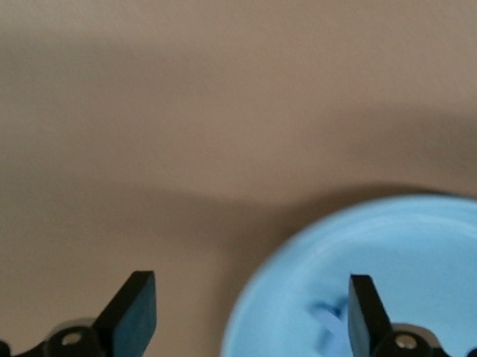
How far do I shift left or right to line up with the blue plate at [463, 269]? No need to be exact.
About 11 cm right.

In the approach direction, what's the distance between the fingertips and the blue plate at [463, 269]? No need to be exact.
Something like 7 cm.

